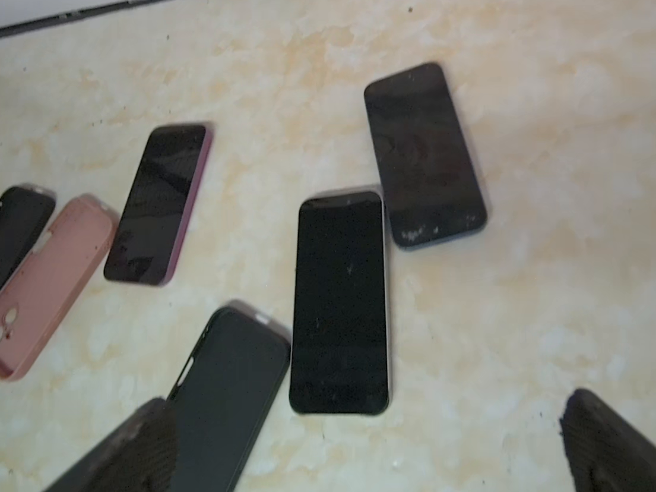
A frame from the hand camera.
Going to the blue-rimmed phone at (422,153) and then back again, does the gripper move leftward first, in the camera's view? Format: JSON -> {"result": "no"}
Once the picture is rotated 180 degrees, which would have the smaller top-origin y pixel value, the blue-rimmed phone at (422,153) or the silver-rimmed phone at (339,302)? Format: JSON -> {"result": "the silver-rimmed phone"}
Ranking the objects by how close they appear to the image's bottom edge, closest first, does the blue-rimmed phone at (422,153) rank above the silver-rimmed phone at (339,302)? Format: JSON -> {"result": "no"}
